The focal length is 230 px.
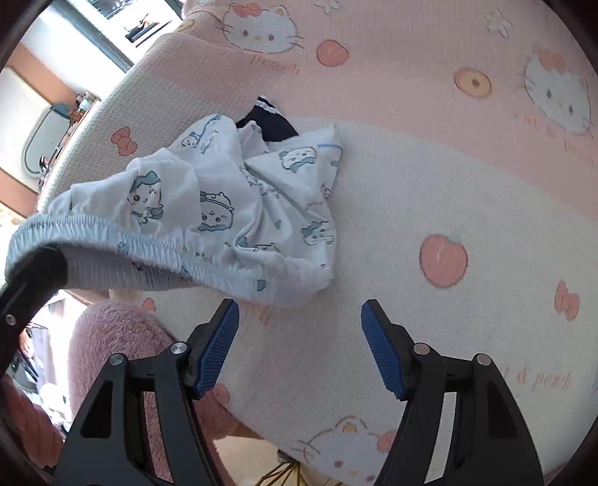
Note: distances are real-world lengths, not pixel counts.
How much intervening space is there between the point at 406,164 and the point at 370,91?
159 mm

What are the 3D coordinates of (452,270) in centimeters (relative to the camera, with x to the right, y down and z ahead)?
(13.6, 2.0, 17.1)

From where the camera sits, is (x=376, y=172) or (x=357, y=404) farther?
(x=376, y=172)

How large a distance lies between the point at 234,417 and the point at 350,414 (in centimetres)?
12.2

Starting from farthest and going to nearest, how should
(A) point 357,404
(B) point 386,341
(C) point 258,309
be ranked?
1. (C) point 258,309
2. (A) point 357,404
3. (B) point 386,341

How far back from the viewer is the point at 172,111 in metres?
0.286

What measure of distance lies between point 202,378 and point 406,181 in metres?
0.239

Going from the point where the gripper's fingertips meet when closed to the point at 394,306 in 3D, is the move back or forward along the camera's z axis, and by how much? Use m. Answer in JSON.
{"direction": "forward", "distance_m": 0.050}

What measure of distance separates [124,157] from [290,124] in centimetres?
26.8

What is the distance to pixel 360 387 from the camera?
0.545ft

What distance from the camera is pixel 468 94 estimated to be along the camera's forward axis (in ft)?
0.730

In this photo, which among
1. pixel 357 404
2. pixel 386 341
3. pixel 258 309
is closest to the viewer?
pixel 386 341

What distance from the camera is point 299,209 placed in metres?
0.216

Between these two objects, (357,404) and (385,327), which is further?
(357,404)

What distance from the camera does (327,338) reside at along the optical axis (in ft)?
0.630

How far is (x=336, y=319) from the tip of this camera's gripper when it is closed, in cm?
7.9

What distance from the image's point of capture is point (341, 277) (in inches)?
8.19

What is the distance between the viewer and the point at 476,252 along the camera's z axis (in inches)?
6.55

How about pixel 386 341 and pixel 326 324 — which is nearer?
pixel 386 341

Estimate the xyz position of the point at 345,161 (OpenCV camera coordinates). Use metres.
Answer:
(0.055, -0.100, 0.252)

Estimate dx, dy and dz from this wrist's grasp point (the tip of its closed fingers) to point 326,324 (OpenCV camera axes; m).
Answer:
(0.024, 0.032, 0.068)

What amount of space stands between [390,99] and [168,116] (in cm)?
34.5

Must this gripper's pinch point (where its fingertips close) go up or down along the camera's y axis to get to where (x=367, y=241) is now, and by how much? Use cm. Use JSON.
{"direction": "up", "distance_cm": 4.3}

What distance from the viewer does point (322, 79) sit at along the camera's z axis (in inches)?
12.72

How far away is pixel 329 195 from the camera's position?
24.2 cm

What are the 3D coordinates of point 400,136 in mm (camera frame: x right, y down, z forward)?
(125, -136, 239)

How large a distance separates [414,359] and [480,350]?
145 millimetres
